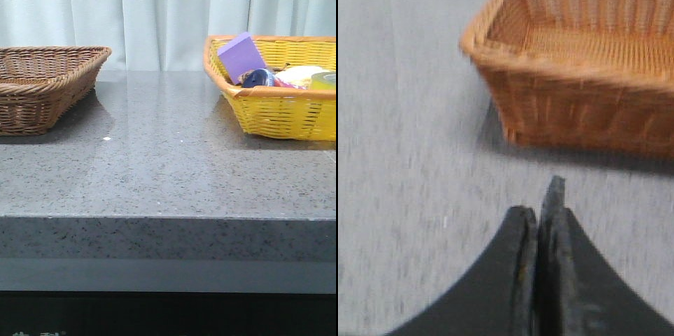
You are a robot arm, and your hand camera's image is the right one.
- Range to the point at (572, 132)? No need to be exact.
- I'd estimate 31 centimeters.
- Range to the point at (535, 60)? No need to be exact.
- I'd estimate 27 centimeters.
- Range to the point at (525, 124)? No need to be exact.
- I'd estimate 31 centimeters.
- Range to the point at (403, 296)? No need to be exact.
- I'd estimate 21 centimeters.
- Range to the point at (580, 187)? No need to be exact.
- I'd estimate 29 centimeters.
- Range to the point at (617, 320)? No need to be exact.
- I'd estimate 7 centimeters.
